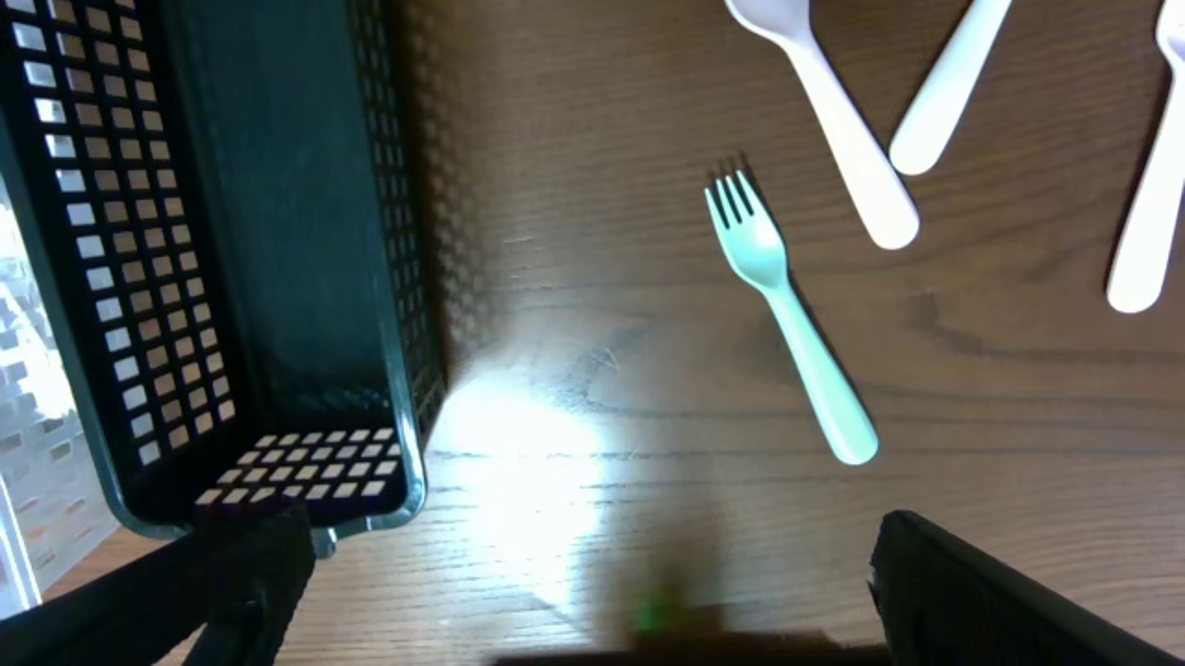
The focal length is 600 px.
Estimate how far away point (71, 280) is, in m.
0.218
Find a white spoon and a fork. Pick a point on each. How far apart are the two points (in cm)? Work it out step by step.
White spoon: at (939, 102), depth: about 25.7 cm
Fork: at (750, 239), depth: about 27.6 cm
Gap in the image plane: about 9.5 cm
Depth gap = 27.6 - 25.7 = 1.9 cm
Distance = sqrt(gap in the image plane^2 + depth gap^2) = sqrt(9.5^2 + 1.9^2) = 9.7 cm
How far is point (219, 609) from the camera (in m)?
0.075
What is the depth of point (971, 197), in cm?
27.0
